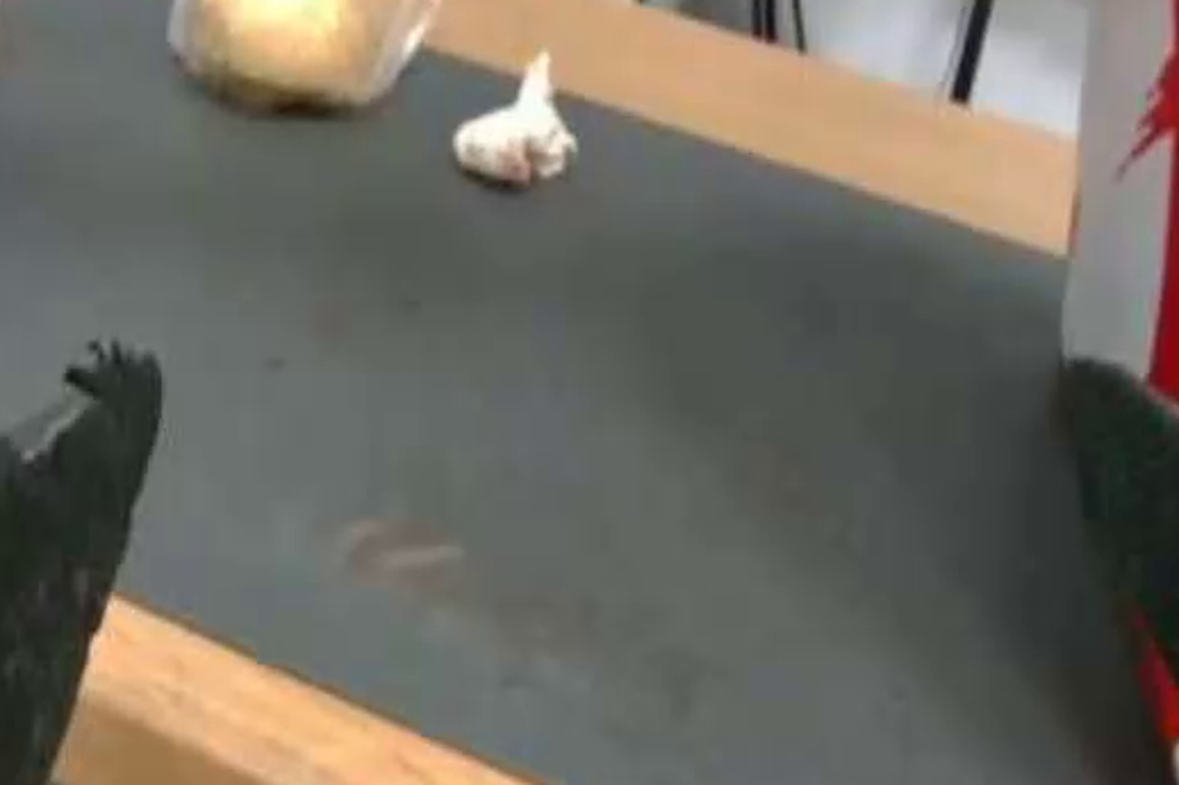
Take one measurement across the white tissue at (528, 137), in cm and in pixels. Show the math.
True size ≈ 3.3 cm
Opposite edges: (503, 109), (559, 171)
Size in pixels = sqrt((559 - 503)^2 + (171 - 109)^2) = 84 px
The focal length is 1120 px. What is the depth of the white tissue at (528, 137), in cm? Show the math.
Depth = focal length * true size / size in pixels = 1120 * 3.3 / 84 = 44.0 cm
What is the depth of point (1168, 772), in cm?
26.6
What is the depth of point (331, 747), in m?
0.227
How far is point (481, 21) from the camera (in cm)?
68.9
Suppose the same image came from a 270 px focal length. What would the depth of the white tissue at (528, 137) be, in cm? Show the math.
Depth = focal length * true size / size in pixels = 270 * 3.3 / 84 = 10.6 cm
